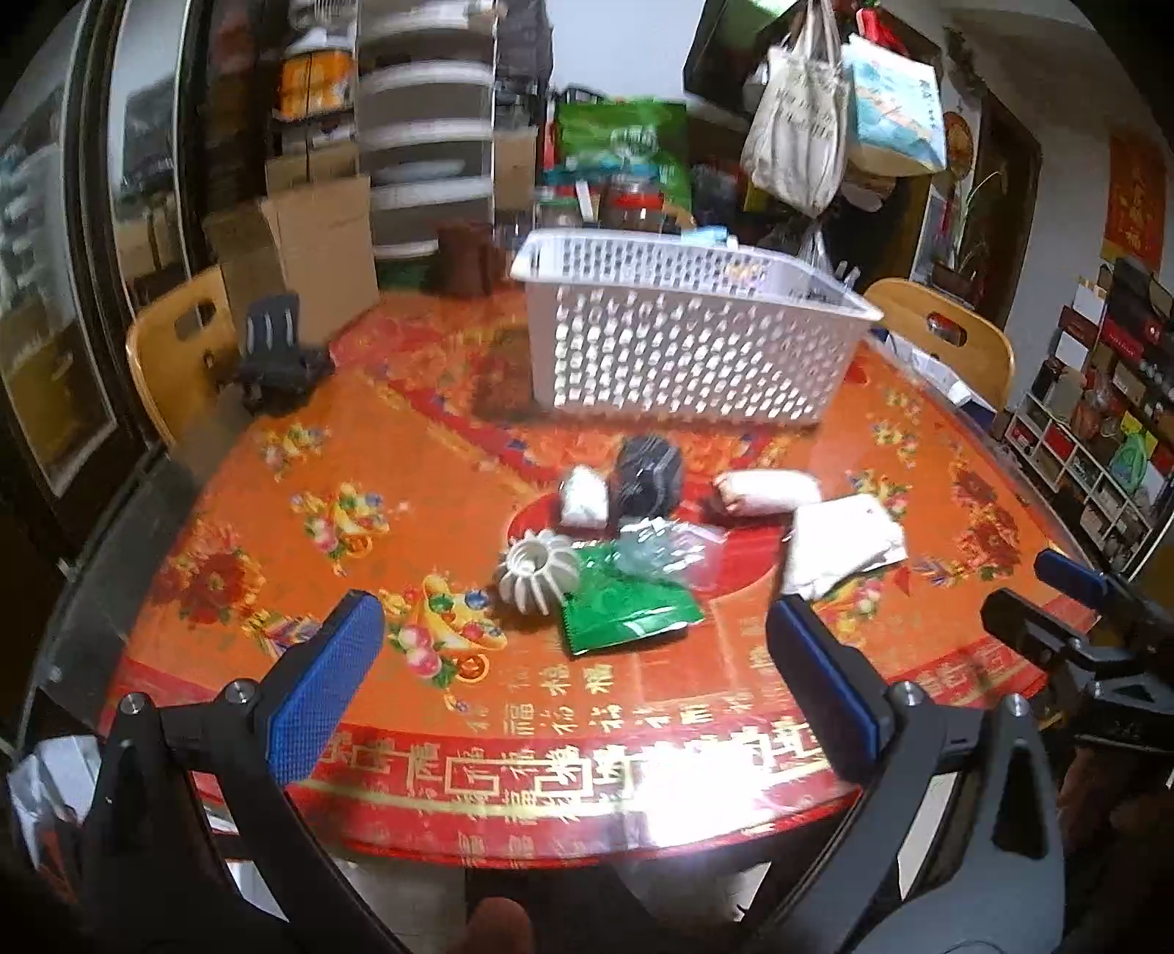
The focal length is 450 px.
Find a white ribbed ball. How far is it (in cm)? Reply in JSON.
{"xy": [539, 573], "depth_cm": 21.0}
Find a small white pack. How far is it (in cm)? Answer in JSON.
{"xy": [585, 494], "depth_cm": 26.6}
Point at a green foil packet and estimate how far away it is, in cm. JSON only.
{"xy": [624, 609], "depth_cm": 21.6}
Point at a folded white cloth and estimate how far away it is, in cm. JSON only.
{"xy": [843, 543], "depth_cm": 24.2}
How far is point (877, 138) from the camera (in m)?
0.59
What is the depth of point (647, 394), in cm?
34.7
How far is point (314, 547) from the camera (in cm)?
25.1
